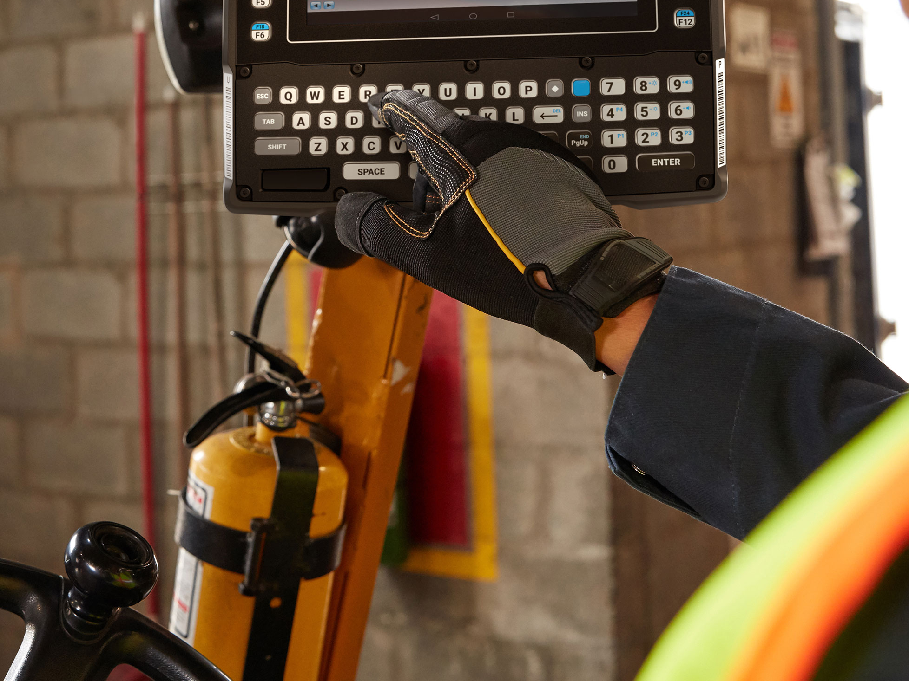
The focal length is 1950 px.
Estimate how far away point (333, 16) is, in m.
1.30
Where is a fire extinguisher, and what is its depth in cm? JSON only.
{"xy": [251, 581], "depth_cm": 140.3}
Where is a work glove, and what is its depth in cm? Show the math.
Location: (502, 225)
Opposite edges: (375, 118), (636, 298)
Size in the image = sqrt((636 - 375)**2 + (298 - 118)**2) = 317 px
Real size ~ 20.1 cm
Depth = focal length * real size / size in the image = 1950 * 20.1 / 317 = 123.6 cm
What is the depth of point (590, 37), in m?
1.29
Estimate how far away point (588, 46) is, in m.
1.29
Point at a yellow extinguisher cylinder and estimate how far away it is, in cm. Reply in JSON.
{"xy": [228, 611], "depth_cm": 141.7}
